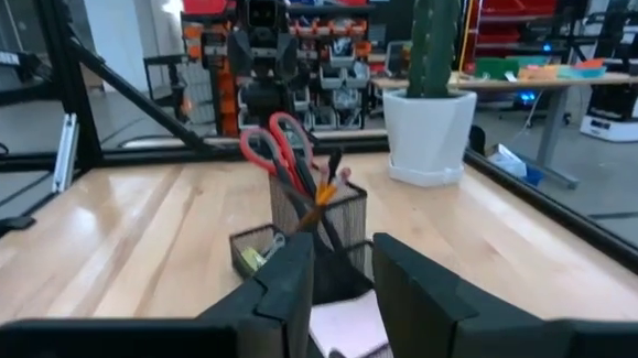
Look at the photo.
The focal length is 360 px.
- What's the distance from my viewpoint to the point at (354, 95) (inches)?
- 90.9 in.
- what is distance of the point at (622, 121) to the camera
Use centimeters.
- 338.9 cm.
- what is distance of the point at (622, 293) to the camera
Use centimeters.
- 33.9 cm.
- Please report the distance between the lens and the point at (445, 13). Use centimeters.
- 51.2 cm.
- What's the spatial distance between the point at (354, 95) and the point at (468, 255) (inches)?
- 78.9 in.
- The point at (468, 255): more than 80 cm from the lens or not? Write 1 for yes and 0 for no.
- 0
